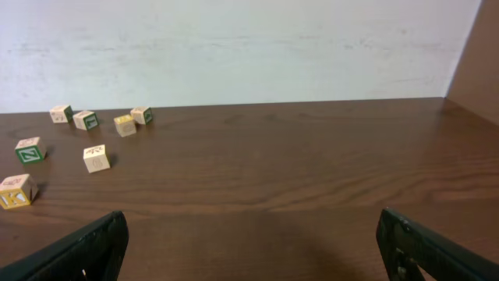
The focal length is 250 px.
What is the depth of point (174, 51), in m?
0.535
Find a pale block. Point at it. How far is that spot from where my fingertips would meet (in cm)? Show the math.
Where the fingertips would meet: pixel (246, 232), depth ≈ 9.5 cm
Pale block: pixel (94, 153), depth ≈ 38.2 cm
Forward = object depth - fingertip depth = 38.2 - 9.5 = 28.7 cm
Right of the fingertips ≈ -23.1 cm
Down from the fingertips ≈ -1.4 cm
Straight-line distance = √(forward² + right² + down²) = √(28.7² + (-23.1)² + (-1.4)²) = 36.9 cm
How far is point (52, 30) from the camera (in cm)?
50.1
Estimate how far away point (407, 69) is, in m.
0.614
